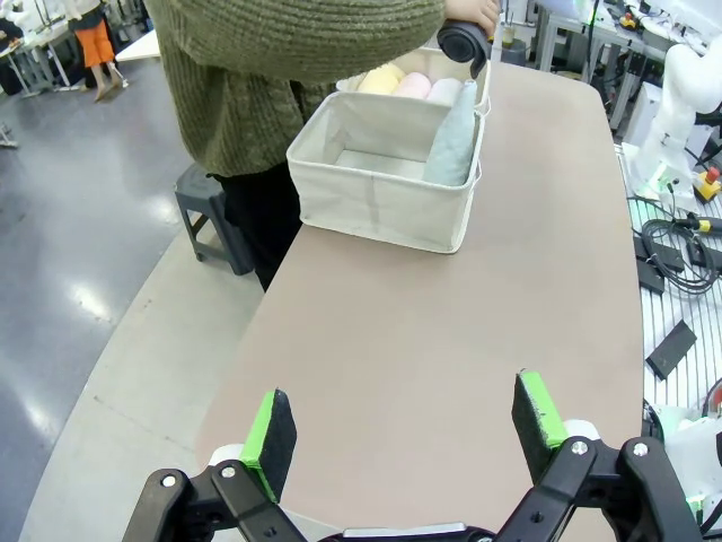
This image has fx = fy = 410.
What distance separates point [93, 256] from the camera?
186.1cm
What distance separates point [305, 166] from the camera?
58.4cm
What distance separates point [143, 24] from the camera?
343.8cm
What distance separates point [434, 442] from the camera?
48.0cm
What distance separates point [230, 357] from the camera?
150.1cm
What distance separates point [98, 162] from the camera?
237.6cm
